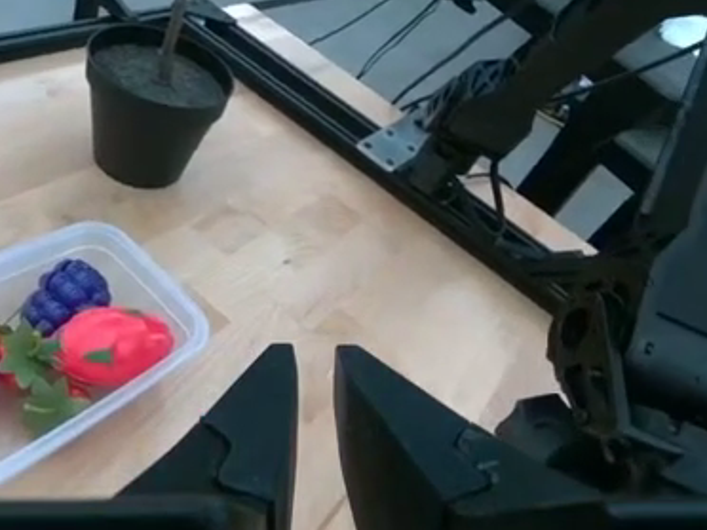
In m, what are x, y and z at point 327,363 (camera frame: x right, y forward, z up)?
(-0.021, 0.476, -0.076)

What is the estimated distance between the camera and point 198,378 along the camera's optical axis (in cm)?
41.1

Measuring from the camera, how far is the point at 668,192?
288mm

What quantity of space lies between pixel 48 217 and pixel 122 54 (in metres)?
0.15

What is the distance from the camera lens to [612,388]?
0.815ft

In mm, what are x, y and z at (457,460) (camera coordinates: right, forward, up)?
(11, 67, -21)

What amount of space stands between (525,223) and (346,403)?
2.308ft

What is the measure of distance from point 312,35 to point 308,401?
292.4cm

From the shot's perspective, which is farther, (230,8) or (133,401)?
(230,8)

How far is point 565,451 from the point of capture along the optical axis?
0.28 metres

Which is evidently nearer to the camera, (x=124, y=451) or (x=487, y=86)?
(x=124, y=451)

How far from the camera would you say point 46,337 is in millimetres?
340

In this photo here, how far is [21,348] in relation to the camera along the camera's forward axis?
32.2cm

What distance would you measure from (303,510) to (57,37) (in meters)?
0.53

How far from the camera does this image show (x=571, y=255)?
0.68 meters

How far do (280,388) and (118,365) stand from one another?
0.904ft

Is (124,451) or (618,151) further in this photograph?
(618,151)

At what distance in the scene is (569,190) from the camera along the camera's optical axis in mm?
1033

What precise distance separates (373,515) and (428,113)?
606 mm

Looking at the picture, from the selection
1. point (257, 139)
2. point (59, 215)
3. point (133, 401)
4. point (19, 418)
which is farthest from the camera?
point (257, 139)

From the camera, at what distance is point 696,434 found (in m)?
0.26

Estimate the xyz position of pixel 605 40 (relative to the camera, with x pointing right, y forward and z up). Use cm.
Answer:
(17.2, 45.5, 15.5)

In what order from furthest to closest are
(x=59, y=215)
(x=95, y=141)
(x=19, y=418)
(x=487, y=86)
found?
(x=487, y=86)
(x=95, y=141)
(x=59, y=215)
(x=19, y=418)
